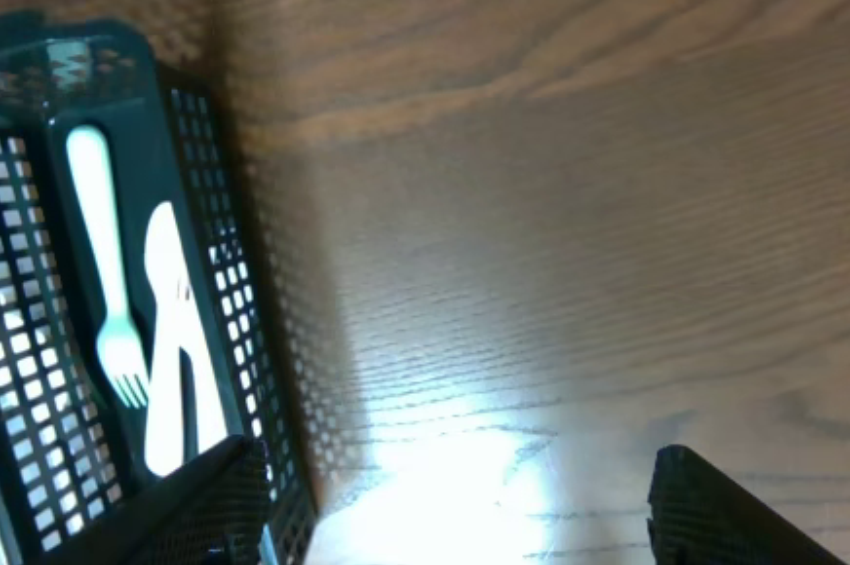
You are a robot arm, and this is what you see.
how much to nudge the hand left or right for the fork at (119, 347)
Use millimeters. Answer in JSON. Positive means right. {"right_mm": -185}
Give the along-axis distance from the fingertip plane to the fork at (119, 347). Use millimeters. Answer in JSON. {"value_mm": 221}
